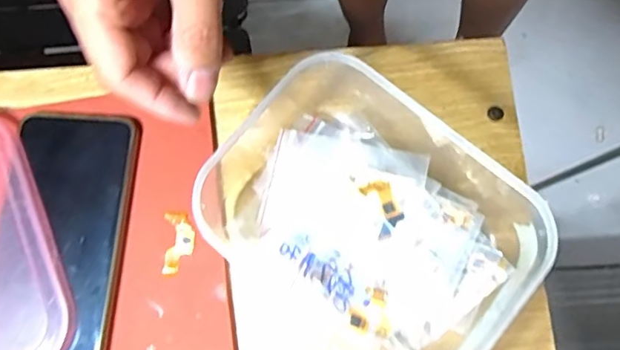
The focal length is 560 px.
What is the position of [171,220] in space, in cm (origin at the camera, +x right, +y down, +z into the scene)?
(-8.8, 2.9, 35.5)

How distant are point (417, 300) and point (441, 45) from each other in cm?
17.9

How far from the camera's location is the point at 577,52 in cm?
117.2

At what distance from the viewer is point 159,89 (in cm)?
27.6

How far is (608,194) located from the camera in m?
1.075

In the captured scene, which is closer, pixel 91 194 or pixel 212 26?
pixel 212 26

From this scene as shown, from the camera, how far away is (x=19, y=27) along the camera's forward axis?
717 millimetres

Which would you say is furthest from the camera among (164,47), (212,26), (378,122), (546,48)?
(546,48)

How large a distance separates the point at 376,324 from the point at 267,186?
10.4cm

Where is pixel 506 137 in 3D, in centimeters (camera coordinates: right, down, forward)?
(13.1, -2.5, 36.9)

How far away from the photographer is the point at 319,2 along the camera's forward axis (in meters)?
1.136

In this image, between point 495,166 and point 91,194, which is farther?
point 91,194

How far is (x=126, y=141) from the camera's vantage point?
359 millimetres

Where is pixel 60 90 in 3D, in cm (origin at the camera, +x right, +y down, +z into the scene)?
(-17.3, -5.9, 38.6)

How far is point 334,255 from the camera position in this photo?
331 mm

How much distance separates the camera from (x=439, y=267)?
33.1 cm

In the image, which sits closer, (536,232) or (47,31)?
(536,232)

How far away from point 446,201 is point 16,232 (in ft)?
0.853

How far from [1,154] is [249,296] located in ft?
0.593

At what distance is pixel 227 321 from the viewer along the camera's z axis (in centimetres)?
34.1

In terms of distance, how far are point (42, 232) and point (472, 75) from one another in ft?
0.965

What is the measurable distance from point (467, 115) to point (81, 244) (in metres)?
0.261

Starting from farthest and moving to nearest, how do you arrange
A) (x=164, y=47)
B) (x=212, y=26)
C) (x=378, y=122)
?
(x=378, y=122) → (x=164, y=47) → (x=212, y=26)
